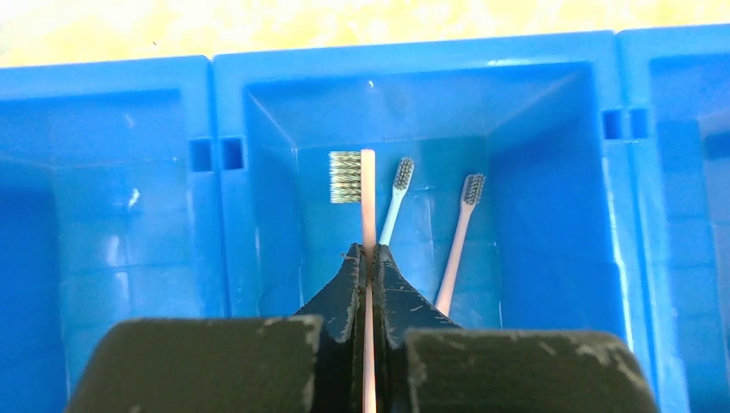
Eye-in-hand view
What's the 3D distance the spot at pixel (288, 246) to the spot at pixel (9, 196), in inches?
About 6.1 in.
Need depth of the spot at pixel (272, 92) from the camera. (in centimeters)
About 14.4 cm.
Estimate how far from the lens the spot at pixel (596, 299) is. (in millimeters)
About 150 mm.
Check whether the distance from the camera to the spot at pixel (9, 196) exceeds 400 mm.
No.
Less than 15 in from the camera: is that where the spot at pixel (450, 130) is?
Yes.
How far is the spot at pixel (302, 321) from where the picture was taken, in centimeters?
About 3.4 cm.
